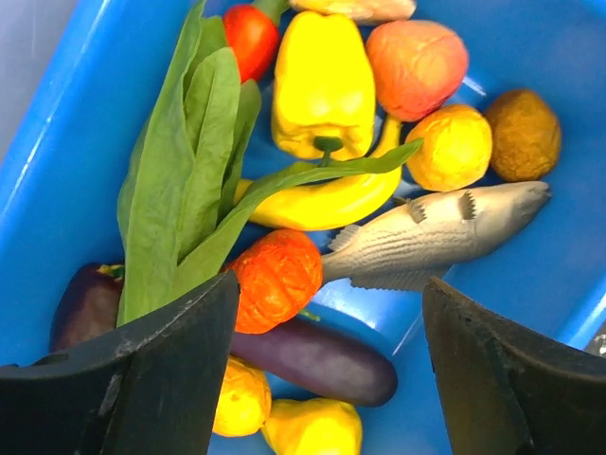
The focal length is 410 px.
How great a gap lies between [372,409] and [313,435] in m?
0.05

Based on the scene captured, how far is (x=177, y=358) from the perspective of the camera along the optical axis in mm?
98

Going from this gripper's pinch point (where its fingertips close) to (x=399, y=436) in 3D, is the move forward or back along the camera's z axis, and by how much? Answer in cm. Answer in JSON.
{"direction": "forward", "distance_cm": 12.8}

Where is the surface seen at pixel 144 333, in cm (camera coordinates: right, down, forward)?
(-3.5, 2.3, 9.2)

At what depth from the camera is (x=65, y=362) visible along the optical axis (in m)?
0.07

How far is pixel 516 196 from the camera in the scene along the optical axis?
10.35 inches

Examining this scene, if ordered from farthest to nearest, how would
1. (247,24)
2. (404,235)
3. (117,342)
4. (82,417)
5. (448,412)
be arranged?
(404,235)
(247,24)
(448,412)
(117,342)
(82,417)

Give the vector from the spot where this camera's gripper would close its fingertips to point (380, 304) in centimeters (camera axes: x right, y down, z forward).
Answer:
(5.2, 4.1, 17.2)

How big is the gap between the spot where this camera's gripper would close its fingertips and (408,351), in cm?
19.5

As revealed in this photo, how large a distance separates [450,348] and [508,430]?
0.04m

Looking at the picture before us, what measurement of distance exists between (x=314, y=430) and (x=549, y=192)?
22.8cm

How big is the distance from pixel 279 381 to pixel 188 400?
0.747 ft

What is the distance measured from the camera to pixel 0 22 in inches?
10.07

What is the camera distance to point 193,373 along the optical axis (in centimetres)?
10.8

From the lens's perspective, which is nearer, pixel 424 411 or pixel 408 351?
pixel 424 411

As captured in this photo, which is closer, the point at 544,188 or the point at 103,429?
the point at 103,429

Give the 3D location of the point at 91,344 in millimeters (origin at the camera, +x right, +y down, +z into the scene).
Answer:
(-43, 24, 85)

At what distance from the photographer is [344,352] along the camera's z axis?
0.30 metres

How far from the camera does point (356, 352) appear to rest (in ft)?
0.98

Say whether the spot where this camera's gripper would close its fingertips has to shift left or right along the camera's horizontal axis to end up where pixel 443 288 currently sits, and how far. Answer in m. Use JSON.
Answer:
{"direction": "right", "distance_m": 0.034}

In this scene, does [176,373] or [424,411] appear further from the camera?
[424,411]

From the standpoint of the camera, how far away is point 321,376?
29.5cm

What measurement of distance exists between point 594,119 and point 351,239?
17.4cm

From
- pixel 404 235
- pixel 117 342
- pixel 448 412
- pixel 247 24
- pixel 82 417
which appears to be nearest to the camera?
pixel 82 417

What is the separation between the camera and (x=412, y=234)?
0.978 ft

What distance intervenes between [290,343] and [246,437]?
0.289 feet

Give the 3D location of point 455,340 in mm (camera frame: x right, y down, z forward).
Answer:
(40, 29, 103)
